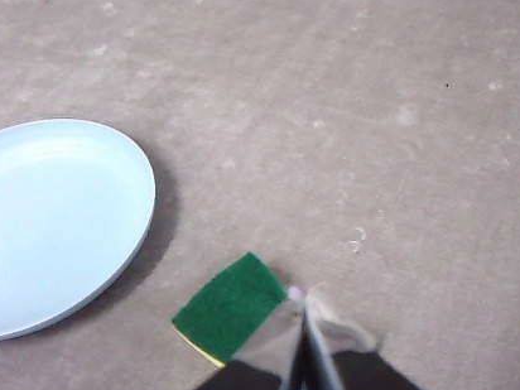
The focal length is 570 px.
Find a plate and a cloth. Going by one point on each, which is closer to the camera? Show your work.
Plate: at (18, 226), depth ≈ 44.2 cm
Cloth: at (227, 309), depth ≈ 34.7 cm
Depths: 34.7 < 44.2
Closer: cloth
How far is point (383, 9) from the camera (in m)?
0.601
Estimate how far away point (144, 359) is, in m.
0.370
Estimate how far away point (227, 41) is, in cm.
58.5
